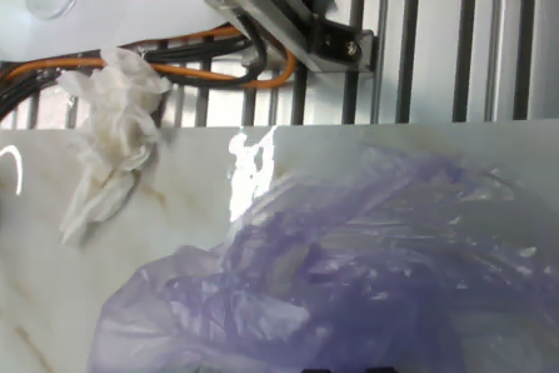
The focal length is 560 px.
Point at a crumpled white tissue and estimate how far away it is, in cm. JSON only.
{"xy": [111, 138], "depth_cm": 43.0}
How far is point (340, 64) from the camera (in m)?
0.392
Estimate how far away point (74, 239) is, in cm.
45.6
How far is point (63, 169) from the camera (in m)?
0.463
